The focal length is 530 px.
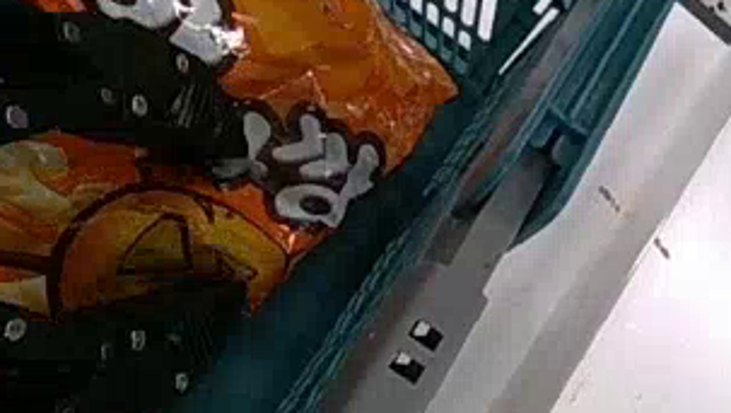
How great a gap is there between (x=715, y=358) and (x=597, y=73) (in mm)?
214

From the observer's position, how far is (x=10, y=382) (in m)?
0.126

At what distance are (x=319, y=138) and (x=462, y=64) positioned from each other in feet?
0.319

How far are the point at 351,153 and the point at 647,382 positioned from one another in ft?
0.622

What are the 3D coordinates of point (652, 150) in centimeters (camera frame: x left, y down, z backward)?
(-16.5, -3.2, -28.7)

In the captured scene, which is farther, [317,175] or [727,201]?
[727,201]

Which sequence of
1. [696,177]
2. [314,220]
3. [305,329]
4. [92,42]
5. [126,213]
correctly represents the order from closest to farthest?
1. [92,42]
2. [126,213]
3. [314,220]
4. [305,329]
5. [696,177]

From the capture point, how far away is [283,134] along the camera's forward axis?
19.5 cm

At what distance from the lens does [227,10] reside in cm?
18.4

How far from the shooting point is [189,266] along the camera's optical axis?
0.191 metres

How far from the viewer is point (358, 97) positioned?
0.669 feet

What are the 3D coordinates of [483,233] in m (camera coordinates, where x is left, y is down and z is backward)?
(-0.029, 0.007, -0.127)

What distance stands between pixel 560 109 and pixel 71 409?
0.134 meters

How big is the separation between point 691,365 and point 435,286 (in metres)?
0.210

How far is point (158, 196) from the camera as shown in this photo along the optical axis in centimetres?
18.7

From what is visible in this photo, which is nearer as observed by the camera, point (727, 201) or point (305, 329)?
point (305, 329)

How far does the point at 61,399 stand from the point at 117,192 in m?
0.078

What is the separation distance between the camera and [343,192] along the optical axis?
0.209 meters

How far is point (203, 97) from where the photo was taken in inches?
6.46

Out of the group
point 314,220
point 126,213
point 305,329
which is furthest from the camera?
point 305,329

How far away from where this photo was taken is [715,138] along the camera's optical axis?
0.903 ft

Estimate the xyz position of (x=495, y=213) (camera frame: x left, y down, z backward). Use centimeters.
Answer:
(-3.2, 0.2, -12.6)
